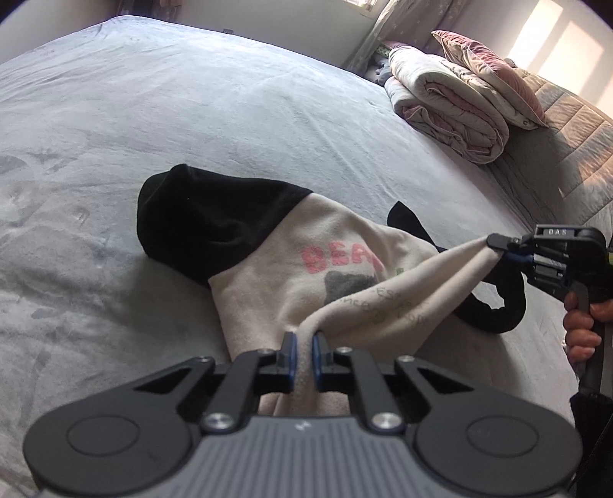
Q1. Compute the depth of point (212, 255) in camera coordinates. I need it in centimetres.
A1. about 22.5cm

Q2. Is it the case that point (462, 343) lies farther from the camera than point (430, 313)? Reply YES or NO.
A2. YES

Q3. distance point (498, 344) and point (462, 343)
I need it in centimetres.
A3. about 9.8cm

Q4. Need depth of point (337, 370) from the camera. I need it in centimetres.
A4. about 9.9cm

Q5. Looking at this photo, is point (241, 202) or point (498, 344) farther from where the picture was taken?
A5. point (498, 344)

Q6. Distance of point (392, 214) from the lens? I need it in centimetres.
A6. about 38.9cm

